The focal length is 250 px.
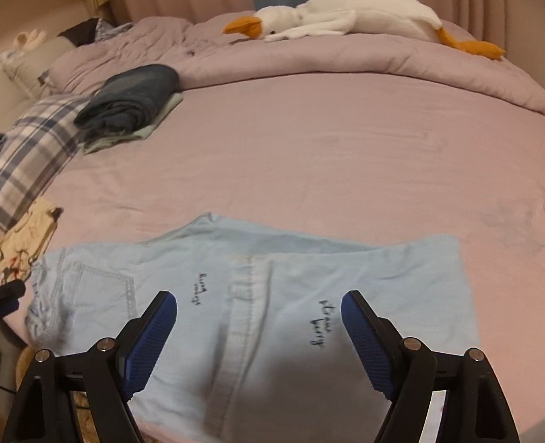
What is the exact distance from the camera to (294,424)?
14.2 centimetres

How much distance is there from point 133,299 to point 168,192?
166mm

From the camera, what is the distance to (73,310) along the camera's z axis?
8.01 inches

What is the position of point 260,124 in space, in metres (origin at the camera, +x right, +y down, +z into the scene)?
(-0.020, -0.164, 0.400)

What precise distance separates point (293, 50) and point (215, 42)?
0.437 m

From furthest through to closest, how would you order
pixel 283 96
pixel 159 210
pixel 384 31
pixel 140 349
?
pixel 384 31 > pixel 283 96 > pixel 159 210 > pixel 140 349

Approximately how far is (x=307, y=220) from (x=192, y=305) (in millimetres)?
143

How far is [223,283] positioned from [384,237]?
164mm

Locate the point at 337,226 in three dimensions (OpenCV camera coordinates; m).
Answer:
(0.066, 0.005, 0.249)

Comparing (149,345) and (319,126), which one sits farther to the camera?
(319,126)

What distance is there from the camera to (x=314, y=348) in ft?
0.558

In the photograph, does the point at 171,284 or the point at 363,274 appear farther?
the point at 171,284

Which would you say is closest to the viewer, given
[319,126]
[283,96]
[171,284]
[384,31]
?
[171,284]

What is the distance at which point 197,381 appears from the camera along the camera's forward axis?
171mm

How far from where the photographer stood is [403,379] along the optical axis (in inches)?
2.29

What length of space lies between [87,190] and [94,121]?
172 mm

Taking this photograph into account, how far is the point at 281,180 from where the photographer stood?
30.4 cm

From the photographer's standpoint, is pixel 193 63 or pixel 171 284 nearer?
pixel 171 284

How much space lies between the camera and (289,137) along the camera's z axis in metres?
0.361

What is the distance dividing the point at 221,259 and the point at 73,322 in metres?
0.195

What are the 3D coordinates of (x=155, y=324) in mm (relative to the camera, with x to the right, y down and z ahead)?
(-45, 40, 83)

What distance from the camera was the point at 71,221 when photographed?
1.111 ft

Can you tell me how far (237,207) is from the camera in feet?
0.942
